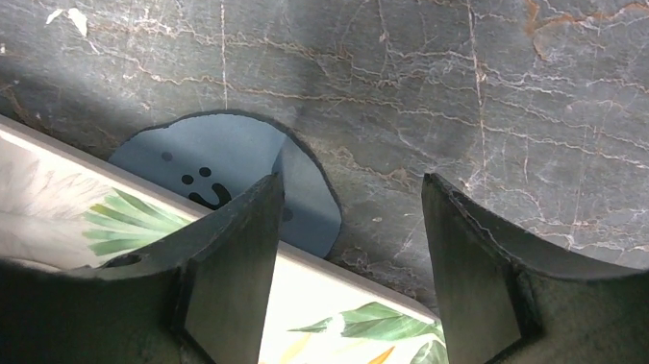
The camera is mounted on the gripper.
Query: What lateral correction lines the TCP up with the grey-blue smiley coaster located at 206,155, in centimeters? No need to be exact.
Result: left 5
